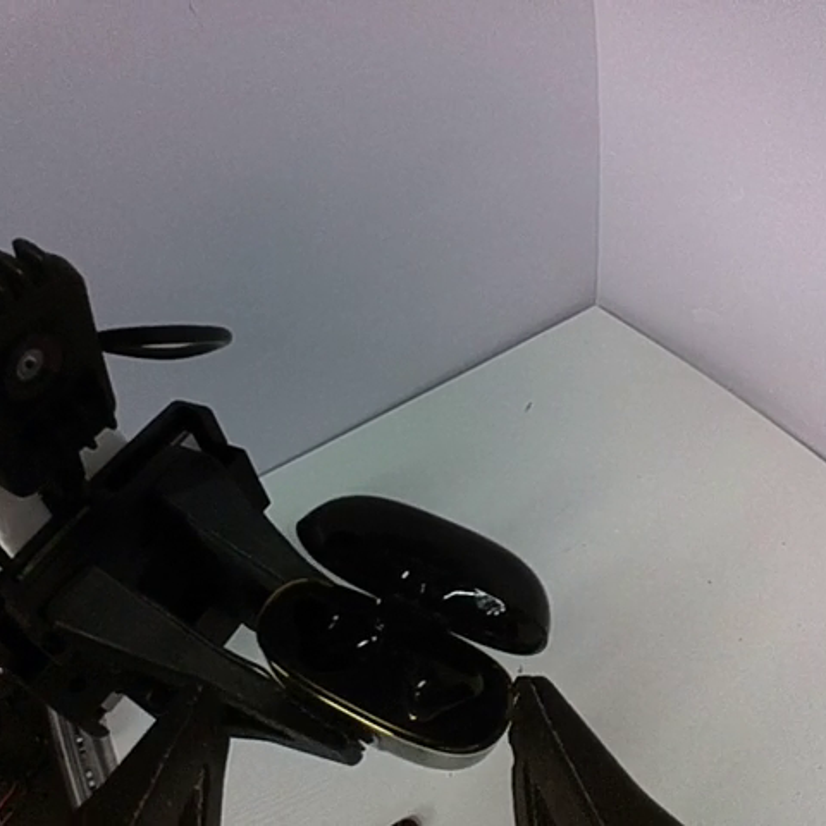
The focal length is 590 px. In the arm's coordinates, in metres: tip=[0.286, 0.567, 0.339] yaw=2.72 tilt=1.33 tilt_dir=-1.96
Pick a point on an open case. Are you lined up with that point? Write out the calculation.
Open case: at (382, 677)
Going straight down, the gripper lands at: (372, 728)
Gap right in the picture ≈ 0.002 m
Gap up in the picture ≈ 0.010 m
Picture right, in the arm's axes = (cos(yaw), sin(yaw)) = (cos(2.72), sin(2.72)) = (-0.912, 0.409)
Picture up, in the arm's axes = (-sin(yaw), cos(yaw)) = (-0.409, -0.912)
Move = gap right * picture right + gap up * picture up = 0.002 * (-0.912, 0.409) + 0.010 * (-0.409, -0.912) = (-0.006, -0.008) m
Target = tip + move = (0.286, 0.567) + (-0.006, -0.008) = (0.280, 0.559) m
Length of the move = sqrt((-0.006)^2 + (-0.008)^2) = 0.010 m
Lined up (within 0.02 m)? 0.010 < 0.02, so yes
